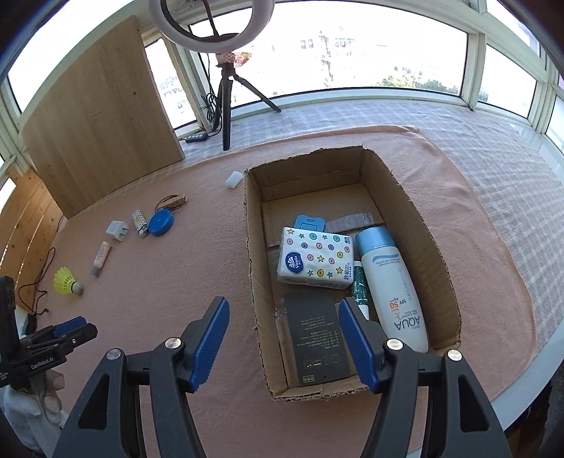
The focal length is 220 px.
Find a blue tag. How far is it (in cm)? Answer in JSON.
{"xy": [294, 263], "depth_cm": 20.6}
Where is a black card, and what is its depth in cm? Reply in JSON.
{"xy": [320, 353], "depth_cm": 19.0}
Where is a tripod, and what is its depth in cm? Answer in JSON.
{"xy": [228, 69], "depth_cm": 33.2}
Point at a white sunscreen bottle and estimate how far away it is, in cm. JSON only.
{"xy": [394, 296], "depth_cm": 17.8}
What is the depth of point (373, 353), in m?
0.069
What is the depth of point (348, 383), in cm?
15.3
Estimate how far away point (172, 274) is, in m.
0.279
